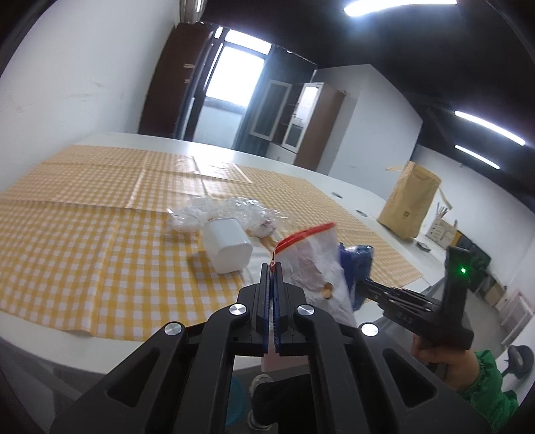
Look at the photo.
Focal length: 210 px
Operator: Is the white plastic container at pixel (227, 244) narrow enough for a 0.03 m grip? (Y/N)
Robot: N.
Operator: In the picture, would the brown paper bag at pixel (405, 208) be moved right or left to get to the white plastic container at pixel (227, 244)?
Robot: Left.
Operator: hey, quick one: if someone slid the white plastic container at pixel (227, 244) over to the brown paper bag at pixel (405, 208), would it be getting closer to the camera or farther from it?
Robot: Farther.
